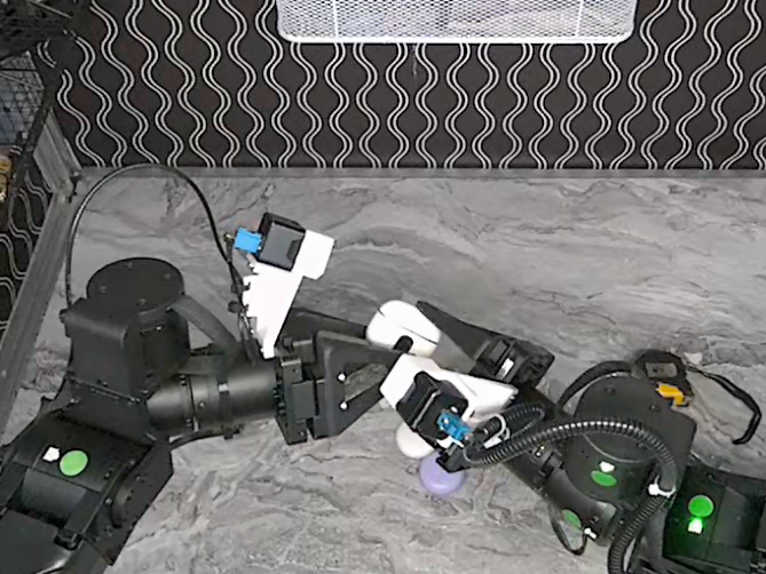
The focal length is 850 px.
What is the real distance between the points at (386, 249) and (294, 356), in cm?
59.3
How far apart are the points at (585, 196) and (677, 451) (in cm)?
75.4
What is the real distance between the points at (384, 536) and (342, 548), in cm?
4.5
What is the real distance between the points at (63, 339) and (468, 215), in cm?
54.9
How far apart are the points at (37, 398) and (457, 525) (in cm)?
51.3
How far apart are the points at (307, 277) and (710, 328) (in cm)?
65.6
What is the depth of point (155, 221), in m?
1.186
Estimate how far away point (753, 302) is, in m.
1.093
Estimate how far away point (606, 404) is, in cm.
50.3
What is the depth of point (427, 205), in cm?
119.3
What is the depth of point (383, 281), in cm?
111.7
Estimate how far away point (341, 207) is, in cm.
120.2
